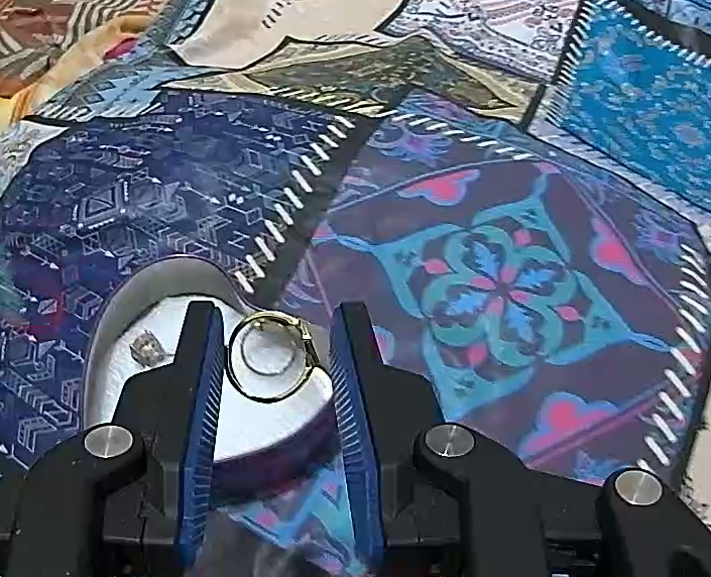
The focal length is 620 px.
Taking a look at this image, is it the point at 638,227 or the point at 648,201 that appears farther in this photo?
the point at 648,201

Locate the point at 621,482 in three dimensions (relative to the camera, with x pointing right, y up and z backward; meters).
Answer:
(0.036, -0.027, -0.076)

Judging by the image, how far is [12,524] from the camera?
67 mm

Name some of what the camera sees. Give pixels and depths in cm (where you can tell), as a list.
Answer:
- small silver ring (146, 345)
- purple wall (276, 466): 22.2 cm
- thin gold ring (272, 359)

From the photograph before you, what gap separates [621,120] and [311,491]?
1.290ft

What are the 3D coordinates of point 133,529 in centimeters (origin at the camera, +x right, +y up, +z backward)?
(-2.6, -3.1, -7.0)

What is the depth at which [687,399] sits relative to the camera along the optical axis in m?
0.242

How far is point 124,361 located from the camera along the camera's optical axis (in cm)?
23.8

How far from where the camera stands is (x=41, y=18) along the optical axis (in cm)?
89.8

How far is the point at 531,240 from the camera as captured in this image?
0.285 meters

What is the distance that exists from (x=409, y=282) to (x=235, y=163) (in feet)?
0.377

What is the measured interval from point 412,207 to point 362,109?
0.280ft

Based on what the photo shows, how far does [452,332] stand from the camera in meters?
0.266

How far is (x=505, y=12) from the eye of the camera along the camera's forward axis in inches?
21.46

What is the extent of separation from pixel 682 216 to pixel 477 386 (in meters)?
0.211

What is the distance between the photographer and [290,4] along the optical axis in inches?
21.81

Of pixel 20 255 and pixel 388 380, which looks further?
pixel 20 255

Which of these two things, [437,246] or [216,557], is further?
[437,246]
